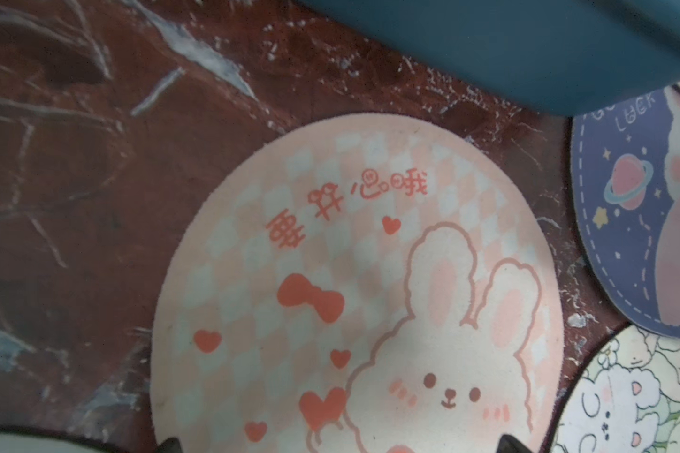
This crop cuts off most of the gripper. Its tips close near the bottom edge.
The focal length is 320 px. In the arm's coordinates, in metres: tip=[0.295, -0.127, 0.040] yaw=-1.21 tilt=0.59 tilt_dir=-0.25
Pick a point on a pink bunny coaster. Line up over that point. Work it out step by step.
Pink bunny coaster: pixel (351, 306)
Going straight down, the gripper lands at: (315, 414)
Gap right in the picture ≈ 0.014 m
Gap up in the picture ≈ 0.037 m
Picture right, in the arm's axes = (cos(yaw), sin(yaw)) = (cos(-1.21), sin(-1.21)) = (0.353, -0.936)
Picture up, in the arm's axes = (-sin(yaw), cos(yaw)) = (0.936, 0.353)
Move = gap right · picture right + gap up · picture up = 0.014 · (0.353, -0.936) + 0.037 · (0.936, 0.353) = (0.040, 0.000) m
New position = tip + move = (0.295, -0.127) + (0.040, 0.000) = (0.335, -0.127) m
Length of the move = √(0.040² + 0.000²) = 0.040 m
Lined up to begin with (within 0.02 m)? 0.040 ≥ 0.02, so no
